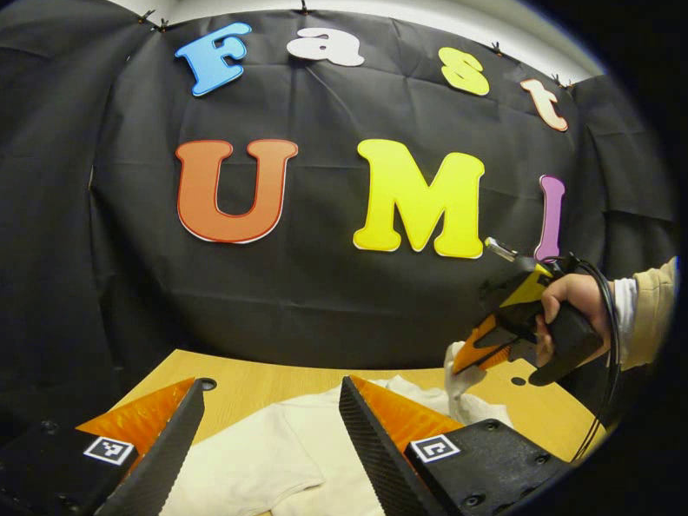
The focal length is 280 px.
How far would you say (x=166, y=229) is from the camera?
22.54 inches

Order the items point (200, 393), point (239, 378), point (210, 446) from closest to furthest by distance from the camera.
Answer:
point (200, 393)
point (210, 446)
point (239, 378)

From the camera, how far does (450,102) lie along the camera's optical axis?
0.649m

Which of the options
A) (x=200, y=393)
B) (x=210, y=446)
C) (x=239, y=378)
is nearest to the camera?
(x=200, y=393)

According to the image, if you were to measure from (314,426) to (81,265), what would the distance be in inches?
28.21

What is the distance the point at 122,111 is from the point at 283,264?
670 mm

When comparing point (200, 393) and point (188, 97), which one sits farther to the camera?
point (188, 97)

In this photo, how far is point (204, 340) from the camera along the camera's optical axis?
0.626m

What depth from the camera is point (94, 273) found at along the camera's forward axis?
0.516m

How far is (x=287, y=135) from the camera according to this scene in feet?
1.987

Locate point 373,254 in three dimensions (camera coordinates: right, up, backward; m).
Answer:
(0.070, 0.008, -0.636)

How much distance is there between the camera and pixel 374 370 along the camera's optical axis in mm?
666

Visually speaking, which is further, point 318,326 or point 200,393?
point 318,326

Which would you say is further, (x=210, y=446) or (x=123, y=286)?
(x=123, y=286)

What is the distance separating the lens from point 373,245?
634 millimetres

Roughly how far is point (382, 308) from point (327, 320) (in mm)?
135

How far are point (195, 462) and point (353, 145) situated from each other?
0.772m

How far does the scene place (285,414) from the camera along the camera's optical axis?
426 millimetres

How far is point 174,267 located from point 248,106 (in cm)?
51.2

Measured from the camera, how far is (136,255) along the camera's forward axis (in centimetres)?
55.6

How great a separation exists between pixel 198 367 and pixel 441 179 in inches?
30.82

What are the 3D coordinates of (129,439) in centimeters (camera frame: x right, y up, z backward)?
(-7.0, -7.4, -5.5)

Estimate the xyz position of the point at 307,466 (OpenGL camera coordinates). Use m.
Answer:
(-0.027, -0.345, -0.297)
